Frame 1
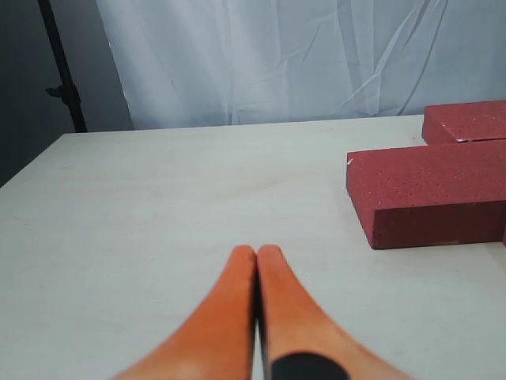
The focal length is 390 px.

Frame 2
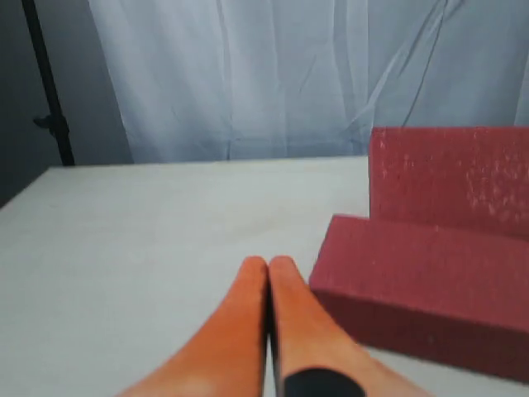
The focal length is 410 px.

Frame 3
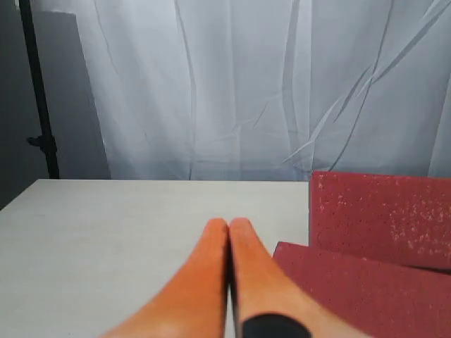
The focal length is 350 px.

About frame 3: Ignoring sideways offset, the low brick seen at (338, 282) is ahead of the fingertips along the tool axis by 20.4cm.
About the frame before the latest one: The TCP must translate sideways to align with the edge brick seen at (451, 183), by 20.0cm right.
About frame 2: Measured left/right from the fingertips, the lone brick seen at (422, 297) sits 12.3cm right.
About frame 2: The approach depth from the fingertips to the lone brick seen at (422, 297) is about 17.0cm.
